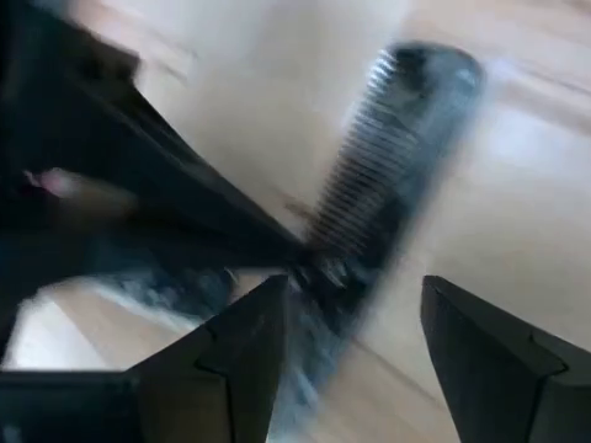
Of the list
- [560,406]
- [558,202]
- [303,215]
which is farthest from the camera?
[303,215]

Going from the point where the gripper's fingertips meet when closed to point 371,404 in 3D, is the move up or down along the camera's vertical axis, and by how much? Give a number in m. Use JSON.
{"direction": "down", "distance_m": 0.032}

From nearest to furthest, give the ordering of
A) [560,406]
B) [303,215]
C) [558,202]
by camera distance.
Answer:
1. [560,406]
2. [558,202]
3. [303,215]

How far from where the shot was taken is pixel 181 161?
0.110m

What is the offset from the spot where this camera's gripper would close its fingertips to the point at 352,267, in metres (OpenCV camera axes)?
(0.000, -0.006, 0.005)

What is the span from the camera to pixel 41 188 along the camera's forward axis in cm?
10.8

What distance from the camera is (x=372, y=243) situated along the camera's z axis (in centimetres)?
11.1

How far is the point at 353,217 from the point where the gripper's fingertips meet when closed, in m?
0.021

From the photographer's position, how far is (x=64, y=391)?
0.036 metres

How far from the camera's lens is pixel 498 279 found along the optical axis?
9.5cm

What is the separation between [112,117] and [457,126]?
85mm

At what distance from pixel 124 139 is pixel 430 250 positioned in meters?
0.082

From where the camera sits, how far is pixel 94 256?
10.8 centimetres

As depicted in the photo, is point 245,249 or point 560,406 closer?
point 560,406

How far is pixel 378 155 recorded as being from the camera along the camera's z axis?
110 mm

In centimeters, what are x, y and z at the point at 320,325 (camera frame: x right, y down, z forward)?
(0.8, 3.1, 11.7)

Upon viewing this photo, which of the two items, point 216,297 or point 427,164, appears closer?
point 427,164

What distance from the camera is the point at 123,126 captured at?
0.328 ft

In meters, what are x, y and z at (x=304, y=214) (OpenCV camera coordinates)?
(0.003, -0.002, 0.122)

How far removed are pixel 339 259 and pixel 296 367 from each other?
37 millimetres

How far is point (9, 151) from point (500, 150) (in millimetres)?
111

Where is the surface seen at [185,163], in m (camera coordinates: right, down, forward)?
(-0.030, -0.016, 0.112)

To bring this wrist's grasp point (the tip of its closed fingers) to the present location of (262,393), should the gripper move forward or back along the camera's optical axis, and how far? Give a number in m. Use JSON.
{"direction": "back", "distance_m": 0.029}

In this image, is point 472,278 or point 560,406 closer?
point 560,406

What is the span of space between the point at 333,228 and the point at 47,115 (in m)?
0.074

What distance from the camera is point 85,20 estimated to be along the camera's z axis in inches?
6.99

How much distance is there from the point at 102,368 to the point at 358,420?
112 mm
